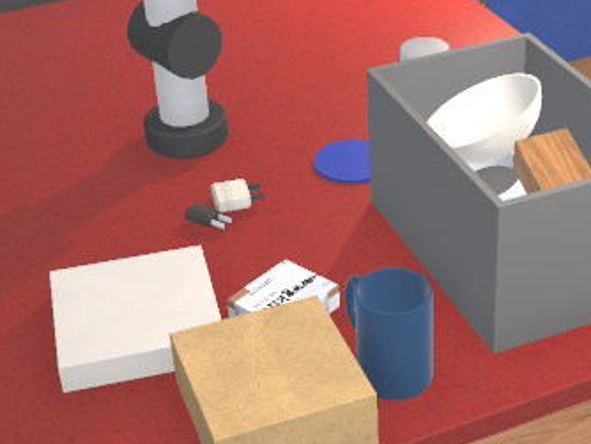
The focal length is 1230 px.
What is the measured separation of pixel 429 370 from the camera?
114.4cm

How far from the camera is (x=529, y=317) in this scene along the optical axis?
1.178 metres

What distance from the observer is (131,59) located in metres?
1.760

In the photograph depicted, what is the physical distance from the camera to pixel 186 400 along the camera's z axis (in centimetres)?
114.1

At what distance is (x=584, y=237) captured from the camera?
114.9cm

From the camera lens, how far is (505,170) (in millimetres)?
1452

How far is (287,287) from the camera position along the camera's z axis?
1249 millimetres

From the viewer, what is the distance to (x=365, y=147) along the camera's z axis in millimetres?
1513

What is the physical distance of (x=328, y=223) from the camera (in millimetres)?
1388

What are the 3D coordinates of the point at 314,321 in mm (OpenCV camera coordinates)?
(18, 92, 1149)

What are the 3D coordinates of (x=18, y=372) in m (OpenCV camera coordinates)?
(-0.267, 0.146, 1.210)

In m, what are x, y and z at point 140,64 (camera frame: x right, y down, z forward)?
(-0.217, -0.221, 1.745)
